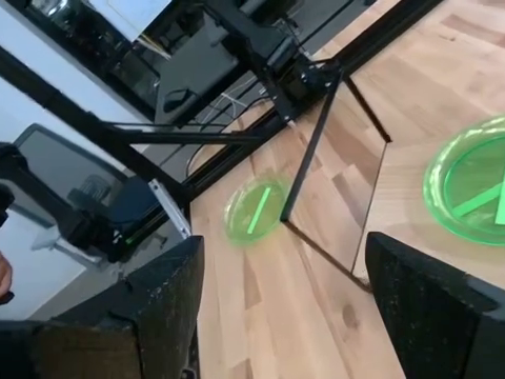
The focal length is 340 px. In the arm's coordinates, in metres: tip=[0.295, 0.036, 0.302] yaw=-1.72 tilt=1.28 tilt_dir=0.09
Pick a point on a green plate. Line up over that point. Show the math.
Green plate: at (503, 187)
Where the gripper would land: below the picture
Gap right in the picture ≈ 0.099 m
Gap up in the picture ≈ 0.185 m
Picture right, in the arm's axes = (cos(yaw), sin(yaw)) = (cos(-1.72), sin(-1.72)) = (-0.149, -0.989)
Picture up, in the arm's axes = (-sin(yaw), cos(yaw)) = (0.989, -0.149)
Move = gap right × picture right + gap up × picture up = 0.099 × (-0.149, -0.989) + 0.185 × (0.989, -0.149) = (0.168, -0.125) m
New position = tip + move = (0.295, 0.036) + (0.168, -0.125) = (0.463, -0.089) m
Distance to move = √(0.168² + (-0.125)²) = 0.209 m
Lined up before the move (within 0.02 m)? 0.209 ≥ 0.02, so no
